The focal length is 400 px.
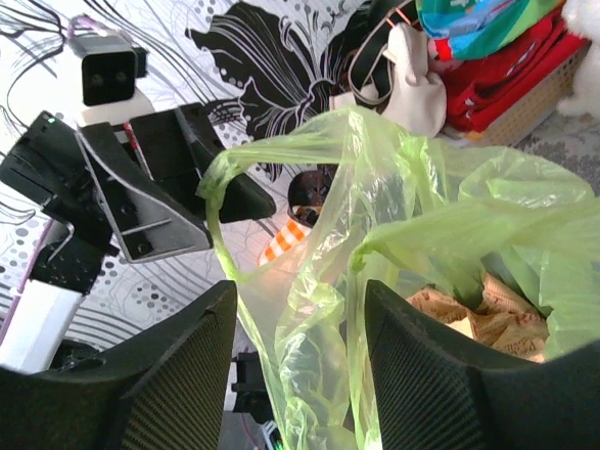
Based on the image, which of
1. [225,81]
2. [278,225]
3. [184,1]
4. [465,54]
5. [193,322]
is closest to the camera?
[193,322]

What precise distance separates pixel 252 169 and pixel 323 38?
0.298 m

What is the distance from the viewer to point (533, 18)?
1.890 feet

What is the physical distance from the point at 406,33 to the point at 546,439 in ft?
2.293

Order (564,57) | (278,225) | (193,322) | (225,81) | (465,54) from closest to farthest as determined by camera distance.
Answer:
(193,322) < (564,57) < (465,54) < (225,81) < (278,225)

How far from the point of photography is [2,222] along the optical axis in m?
0.687

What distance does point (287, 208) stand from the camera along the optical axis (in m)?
0.906

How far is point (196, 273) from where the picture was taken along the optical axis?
87.8 centimetres

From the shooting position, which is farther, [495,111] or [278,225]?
[278,225]

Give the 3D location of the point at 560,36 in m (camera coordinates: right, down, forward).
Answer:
(0.356, -0.257, 0.544)

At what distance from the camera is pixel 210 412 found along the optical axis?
105mm

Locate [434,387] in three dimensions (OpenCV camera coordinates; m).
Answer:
(0.023, 0.028, 0.068)

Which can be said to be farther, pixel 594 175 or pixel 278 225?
pixel 278 225

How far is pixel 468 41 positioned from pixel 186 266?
26.47 inches

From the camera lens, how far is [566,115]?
0.585 meters

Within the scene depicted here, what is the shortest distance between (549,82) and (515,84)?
1.99 inches

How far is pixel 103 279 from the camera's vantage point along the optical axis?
0.798 m

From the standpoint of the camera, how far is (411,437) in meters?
0.083

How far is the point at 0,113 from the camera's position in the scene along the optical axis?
2.077 ft

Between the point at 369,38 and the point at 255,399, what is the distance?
625mm

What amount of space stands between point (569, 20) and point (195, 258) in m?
0.749

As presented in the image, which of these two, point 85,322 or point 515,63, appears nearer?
point 515,63

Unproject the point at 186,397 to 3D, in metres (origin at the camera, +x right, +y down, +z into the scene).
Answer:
(-0.025, 0.038, 0.085)
